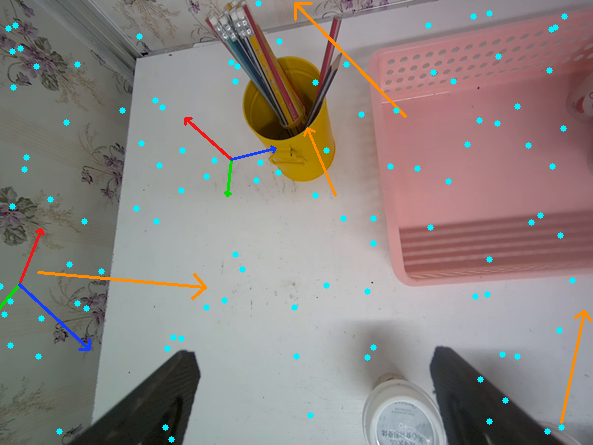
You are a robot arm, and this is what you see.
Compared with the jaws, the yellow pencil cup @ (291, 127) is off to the left.
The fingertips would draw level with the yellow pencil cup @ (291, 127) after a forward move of 24.2 cm.
